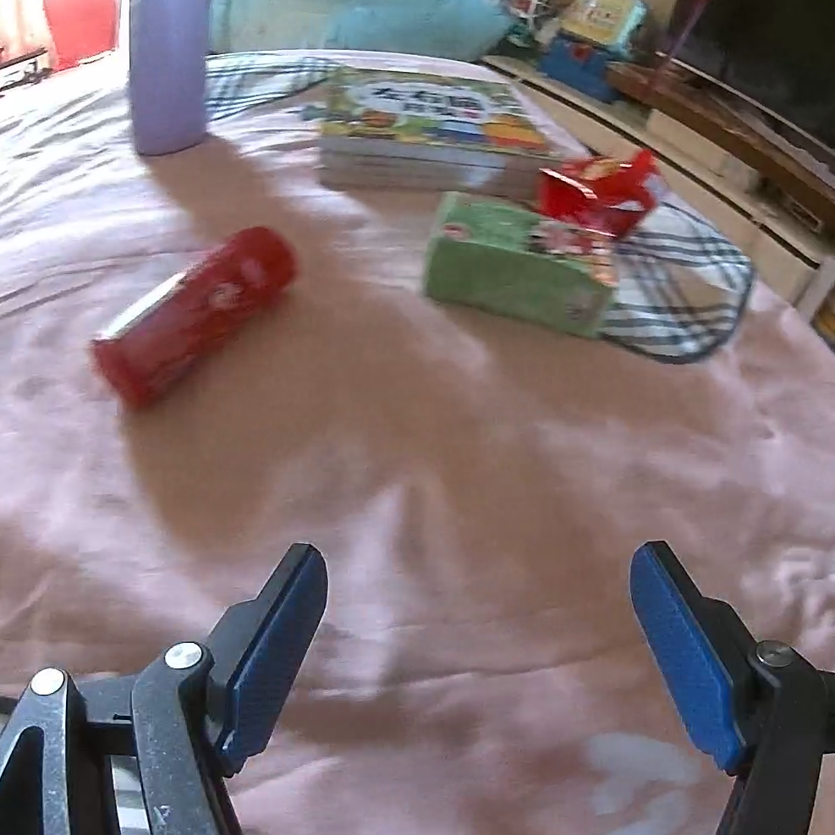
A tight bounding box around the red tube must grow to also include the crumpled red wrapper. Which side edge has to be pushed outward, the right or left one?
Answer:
Right
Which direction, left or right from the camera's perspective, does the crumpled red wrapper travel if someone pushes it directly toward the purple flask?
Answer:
Left
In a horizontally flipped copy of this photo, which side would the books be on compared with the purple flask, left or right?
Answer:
Left
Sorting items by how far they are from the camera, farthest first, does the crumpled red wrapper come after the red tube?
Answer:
No
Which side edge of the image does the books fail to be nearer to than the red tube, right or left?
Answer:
Left
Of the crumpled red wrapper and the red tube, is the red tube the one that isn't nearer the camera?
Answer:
No
